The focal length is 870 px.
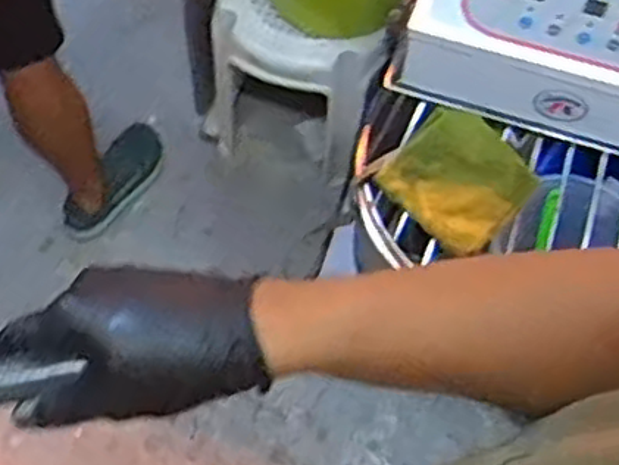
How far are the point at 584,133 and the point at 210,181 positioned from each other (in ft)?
3.23

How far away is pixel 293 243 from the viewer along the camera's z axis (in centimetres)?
194.1

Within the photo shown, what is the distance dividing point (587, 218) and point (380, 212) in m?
0.29

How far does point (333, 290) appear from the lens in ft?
1.50

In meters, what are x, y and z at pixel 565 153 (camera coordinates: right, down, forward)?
(0.324, -0.101, 1.115)

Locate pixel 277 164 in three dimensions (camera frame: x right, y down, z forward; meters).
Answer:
(-0.070, -0.147, 1.845)

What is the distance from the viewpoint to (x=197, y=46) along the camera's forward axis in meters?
1.73

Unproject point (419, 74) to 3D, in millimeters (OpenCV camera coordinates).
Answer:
(131, -188, 1028)

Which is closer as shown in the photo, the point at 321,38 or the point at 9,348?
the point at 9,348

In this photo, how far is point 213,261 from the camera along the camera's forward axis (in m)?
1.94

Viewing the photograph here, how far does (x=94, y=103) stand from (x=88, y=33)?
0.20 m

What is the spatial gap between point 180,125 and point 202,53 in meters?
0.18

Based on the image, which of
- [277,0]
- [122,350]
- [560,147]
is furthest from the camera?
[277,0]

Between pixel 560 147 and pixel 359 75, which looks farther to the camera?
pixel 359 75

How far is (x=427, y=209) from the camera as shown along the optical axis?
1052 millimetres

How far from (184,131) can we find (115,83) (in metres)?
0.29

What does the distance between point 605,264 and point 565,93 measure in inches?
21.82

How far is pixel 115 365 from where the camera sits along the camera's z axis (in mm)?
434

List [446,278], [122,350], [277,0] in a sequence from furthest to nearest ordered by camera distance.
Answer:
[277,0]
[446,278]
[122,350]

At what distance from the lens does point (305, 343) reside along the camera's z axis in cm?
44.3

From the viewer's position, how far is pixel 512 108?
103.9 centimetres

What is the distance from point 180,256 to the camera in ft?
6.26

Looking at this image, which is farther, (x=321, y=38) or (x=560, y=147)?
(x=321, y=38)
